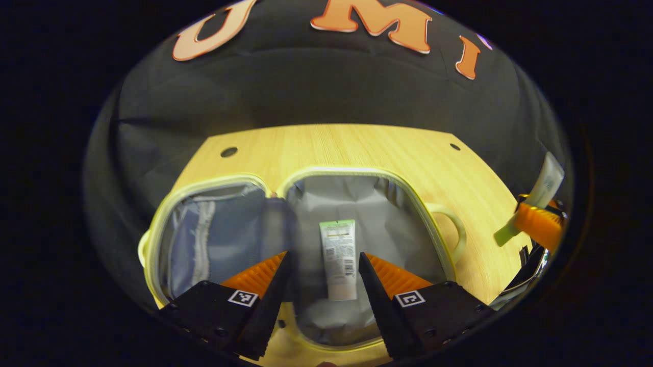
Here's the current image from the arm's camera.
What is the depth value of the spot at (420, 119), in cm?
I'd estimate 55.2cm.
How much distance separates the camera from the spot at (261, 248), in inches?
Roughly 6.6in from the viewpoint.
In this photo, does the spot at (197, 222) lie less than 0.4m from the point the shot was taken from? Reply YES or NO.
YES.
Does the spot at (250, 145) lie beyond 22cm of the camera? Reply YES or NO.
YES.
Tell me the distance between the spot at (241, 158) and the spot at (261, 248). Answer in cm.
Looks like 34.7cm.
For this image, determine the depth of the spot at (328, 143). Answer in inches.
I'd estimate 18.8in.
